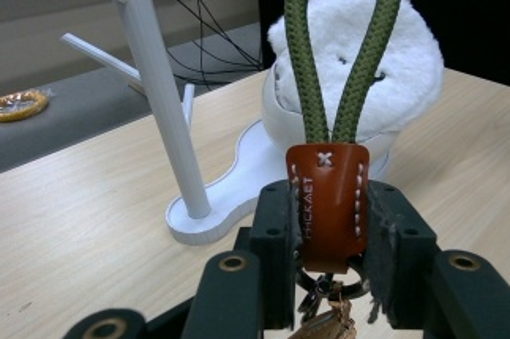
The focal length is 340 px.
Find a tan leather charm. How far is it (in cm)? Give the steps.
Location: (326, 166)
Edges: (327, 144), (327, 271)
Apparent size = 271 − 144 = 127 px
Physical size ≈ 3.6 cm
Depth = focal length × physical size ÷ apparent size = 340 × 3.6 ÷ 127 = 9.6 cm
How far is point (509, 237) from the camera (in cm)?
29.2
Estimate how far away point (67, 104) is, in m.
1.84
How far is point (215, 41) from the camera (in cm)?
184.6
